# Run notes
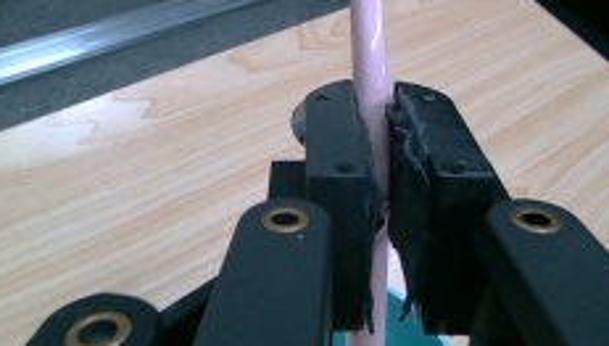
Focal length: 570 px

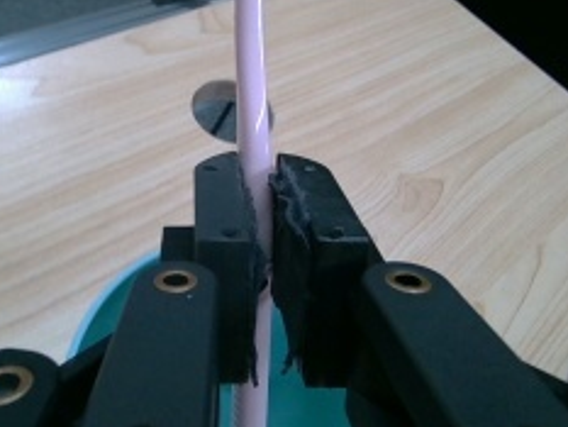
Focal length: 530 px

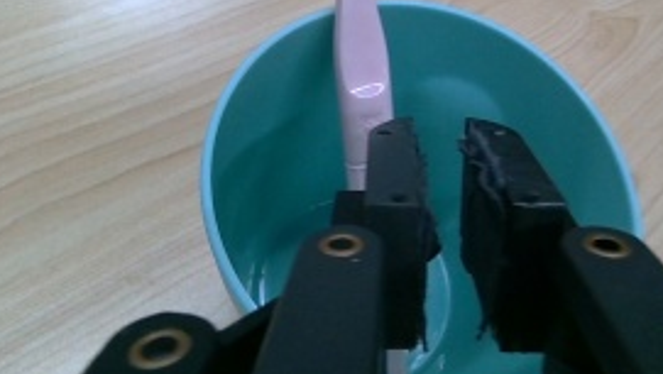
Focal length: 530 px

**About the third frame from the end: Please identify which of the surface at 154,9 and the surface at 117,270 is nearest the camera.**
surface at 117,270

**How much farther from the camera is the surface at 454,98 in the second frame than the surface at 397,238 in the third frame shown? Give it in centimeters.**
30.8

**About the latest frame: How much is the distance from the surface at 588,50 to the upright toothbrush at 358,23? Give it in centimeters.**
20.4

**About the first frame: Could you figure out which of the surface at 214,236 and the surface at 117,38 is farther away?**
surface at 117,38

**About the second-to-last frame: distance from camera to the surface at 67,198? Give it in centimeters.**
24.4

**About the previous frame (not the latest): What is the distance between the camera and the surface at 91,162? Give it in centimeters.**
25.9

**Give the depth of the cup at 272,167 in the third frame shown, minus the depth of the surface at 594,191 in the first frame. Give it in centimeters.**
-22.5

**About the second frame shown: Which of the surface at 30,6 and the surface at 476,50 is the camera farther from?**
surface at 30,6

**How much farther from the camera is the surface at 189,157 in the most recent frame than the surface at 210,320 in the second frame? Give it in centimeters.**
14.2

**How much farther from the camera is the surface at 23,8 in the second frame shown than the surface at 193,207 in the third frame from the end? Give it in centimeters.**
84.5

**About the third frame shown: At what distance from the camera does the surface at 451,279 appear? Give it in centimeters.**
19.5

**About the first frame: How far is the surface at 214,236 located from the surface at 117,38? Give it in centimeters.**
102.7

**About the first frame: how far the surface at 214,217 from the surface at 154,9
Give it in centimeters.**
109.6

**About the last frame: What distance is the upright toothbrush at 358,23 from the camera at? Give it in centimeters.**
10.4

